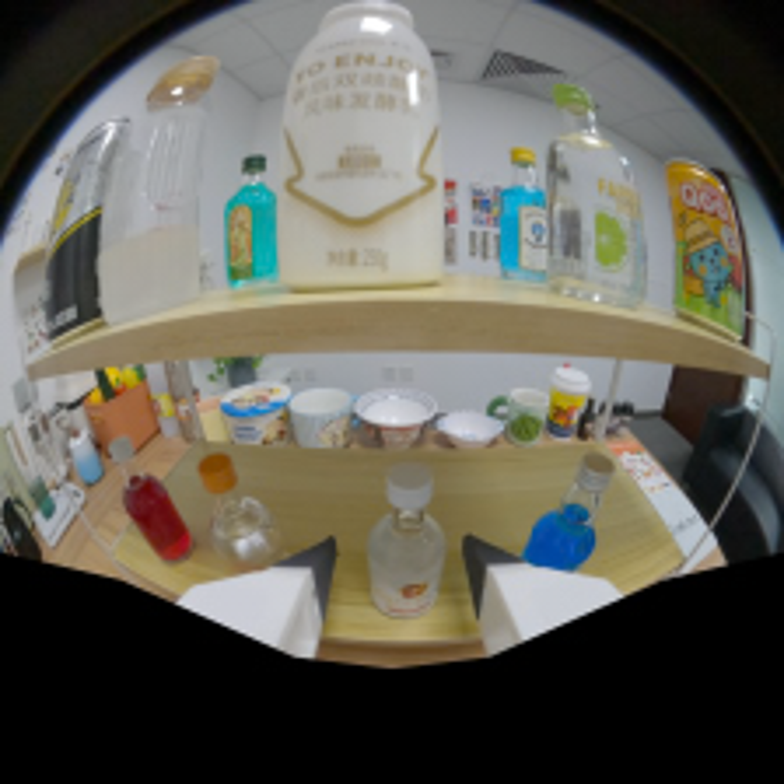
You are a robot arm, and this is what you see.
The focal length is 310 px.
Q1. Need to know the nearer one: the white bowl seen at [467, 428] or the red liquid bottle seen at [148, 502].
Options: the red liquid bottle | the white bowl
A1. the red liquid bottle

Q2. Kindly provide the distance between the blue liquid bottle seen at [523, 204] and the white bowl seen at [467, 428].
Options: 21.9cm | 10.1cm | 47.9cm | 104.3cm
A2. 47.9cm

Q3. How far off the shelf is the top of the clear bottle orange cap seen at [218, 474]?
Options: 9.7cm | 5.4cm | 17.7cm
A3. 9.7cm

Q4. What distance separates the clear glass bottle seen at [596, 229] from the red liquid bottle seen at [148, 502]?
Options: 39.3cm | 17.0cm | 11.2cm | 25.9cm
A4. 25.9cm

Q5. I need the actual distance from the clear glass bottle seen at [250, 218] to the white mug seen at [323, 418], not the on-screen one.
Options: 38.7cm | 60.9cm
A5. 38.7cm

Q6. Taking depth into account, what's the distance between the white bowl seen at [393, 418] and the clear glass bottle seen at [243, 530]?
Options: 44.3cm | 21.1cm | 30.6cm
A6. 44.3cm

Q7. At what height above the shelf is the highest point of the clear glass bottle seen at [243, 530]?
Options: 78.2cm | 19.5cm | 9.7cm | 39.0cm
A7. 9.7cm

